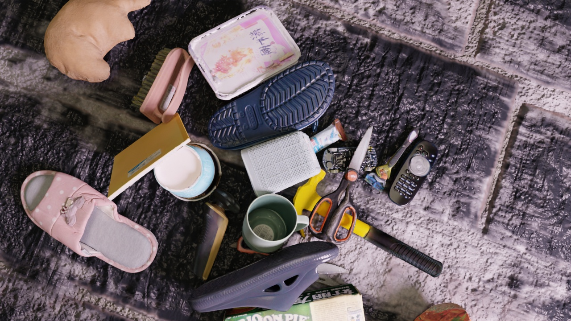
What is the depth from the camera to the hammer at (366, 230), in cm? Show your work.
Opposite edges: (310, 177), (436, 277)
True span parallel to the image plane ≈ 29.6 cm
Span in the image = √((436 - 310)² + (277 - 177)²) = 161 px
Focal length ≈ 410 px
Distance = focal length · true span / span in the image = 410 · 29.6 / 161 = 75.4 cm
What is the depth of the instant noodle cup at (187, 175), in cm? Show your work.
Opposite edges: (165, 189), (215, 154)
True span parallel to the image plane ≈ 10.7 cm
Span in the image = √((215 - 165)² + (189 - 154)²) = 61 px
Distance = focal length · true span / span in the image = 410 · 10.7 / 61 = 71.9 cm
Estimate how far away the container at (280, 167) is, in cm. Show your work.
Opposite edges: (247, 175), (315, 152)
True span parallel to the image plane ≈ 12.5 cm
Span in the image = √((315 - 247)² + (175 - 152)²) = 72 px
Distance = focal length · true span / span in the image = 410 · 12.5 / 72 = 71.2 cm
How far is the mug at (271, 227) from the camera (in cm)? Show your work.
Opposite edges: (244, 241), (292, 203)
True span parallel to the image plane ≈ 10.6 cm
Span in the image = √((292 - 244)² + (241 - 203)²) = 61 px
Distance = focal length · true span / span in the image = 410 · 10.6 / 61 = 71.2 cm
